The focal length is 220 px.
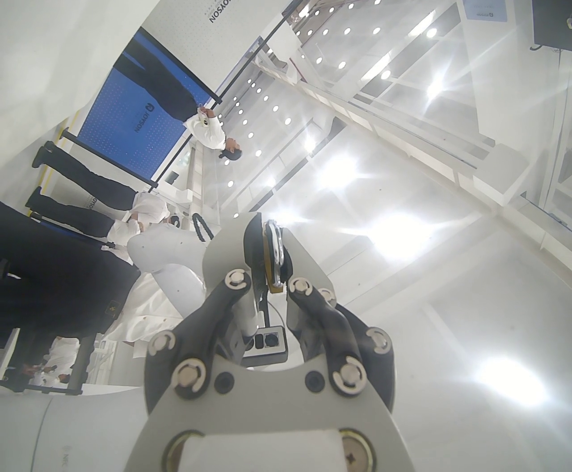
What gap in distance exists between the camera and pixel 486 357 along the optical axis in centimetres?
410.1

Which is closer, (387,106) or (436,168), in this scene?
(436,168)

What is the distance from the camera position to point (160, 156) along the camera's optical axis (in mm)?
2811

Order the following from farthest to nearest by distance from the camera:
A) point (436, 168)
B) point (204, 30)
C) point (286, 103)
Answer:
point (286, 103), point (436, 168), point (204, 30)

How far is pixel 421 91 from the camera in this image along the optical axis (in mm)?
6376

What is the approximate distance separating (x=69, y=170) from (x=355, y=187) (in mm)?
7161

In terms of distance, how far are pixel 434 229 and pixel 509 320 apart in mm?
2579

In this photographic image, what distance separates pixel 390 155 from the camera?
6.935 metres

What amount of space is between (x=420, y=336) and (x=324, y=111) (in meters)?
8.924

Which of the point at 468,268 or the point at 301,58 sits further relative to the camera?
the point at 301,58

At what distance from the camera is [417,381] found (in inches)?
173.70

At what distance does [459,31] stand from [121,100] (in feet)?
31.213

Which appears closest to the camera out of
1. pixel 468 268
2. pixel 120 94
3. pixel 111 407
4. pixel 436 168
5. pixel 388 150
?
pixel 111 407

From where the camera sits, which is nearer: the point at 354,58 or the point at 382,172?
the point at 382,172

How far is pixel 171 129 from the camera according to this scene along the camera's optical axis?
261.1cm

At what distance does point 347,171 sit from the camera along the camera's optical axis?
766.8 centimetres

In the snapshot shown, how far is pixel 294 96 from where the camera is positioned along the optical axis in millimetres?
10430

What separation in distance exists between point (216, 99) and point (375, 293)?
586.9 centimetres

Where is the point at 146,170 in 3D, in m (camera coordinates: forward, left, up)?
(2.893, 1.810, 0.904)

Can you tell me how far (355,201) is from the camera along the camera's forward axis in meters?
7.117

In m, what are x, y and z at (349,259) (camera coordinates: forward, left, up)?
(6.601, -2.240, -0.739)

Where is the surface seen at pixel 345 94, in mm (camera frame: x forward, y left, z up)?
(8345, -2731, 5651)

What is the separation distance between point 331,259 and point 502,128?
4891 millimetres
